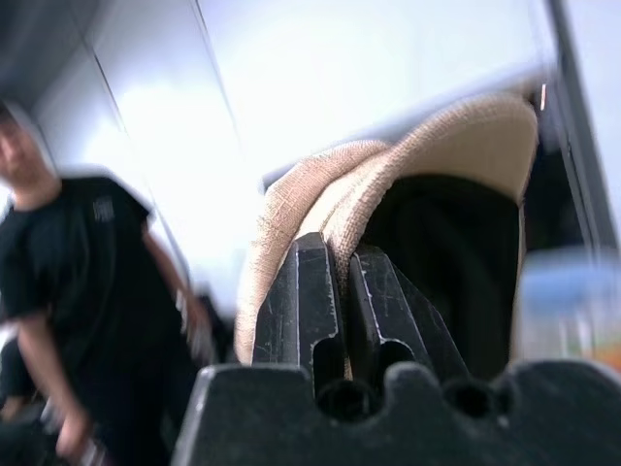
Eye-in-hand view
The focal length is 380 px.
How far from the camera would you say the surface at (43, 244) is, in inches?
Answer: 41.3 in.
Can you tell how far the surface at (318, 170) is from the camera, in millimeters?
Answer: 134 mm.
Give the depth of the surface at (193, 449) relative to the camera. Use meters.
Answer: 0.047 m.
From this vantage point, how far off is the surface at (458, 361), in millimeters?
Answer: 64 mm.
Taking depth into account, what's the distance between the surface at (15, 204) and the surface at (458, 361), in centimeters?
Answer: 130.4 cm.
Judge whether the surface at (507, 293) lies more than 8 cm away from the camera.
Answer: Yes.
